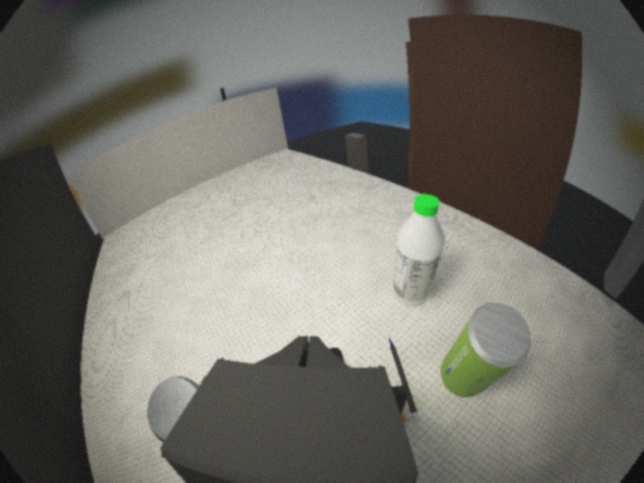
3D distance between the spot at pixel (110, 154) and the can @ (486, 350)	1108 millimeters
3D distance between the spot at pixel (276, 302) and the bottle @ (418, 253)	235 millimeters
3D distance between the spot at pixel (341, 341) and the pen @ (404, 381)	104 millimeters
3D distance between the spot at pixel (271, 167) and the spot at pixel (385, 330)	760 millimeters
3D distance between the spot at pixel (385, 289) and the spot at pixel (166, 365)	381 millimeters
